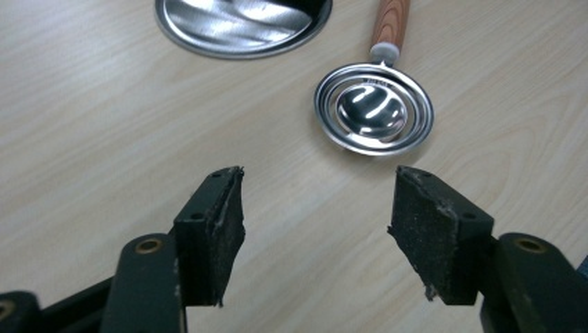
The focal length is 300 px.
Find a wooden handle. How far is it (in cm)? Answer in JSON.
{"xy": [386, 32], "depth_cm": 23.8}
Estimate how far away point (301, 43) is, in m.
0.257
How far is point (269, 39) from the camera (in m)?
0.254
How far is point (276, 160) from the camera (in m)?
0.206
